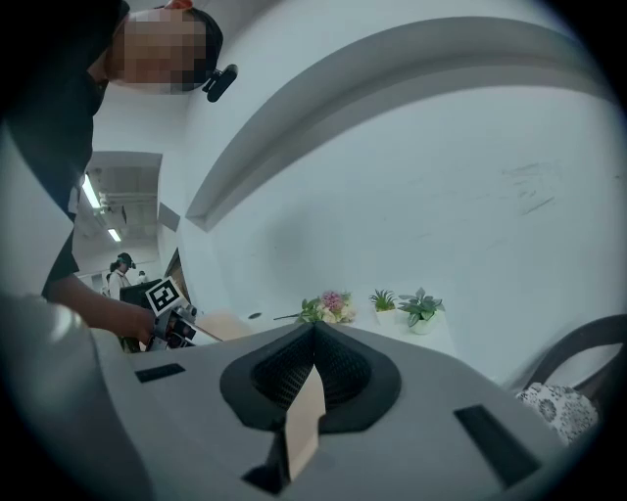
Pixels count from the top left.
point <316, 118> or point <392, 212> farther away - Point <316, 118>
estimated depth of point <296, 273> - 22 inches
point <191, 179> depth value - 29 inches
distance from point <191, 179> to point <441, 245> - 51 inches
point <316, 118> ↔ point <392, 212> distance - 17 inches
point <255, 155> depth estimate - 23 inches
measured distance point <202, 164> to point <255, 155> - 13 inches
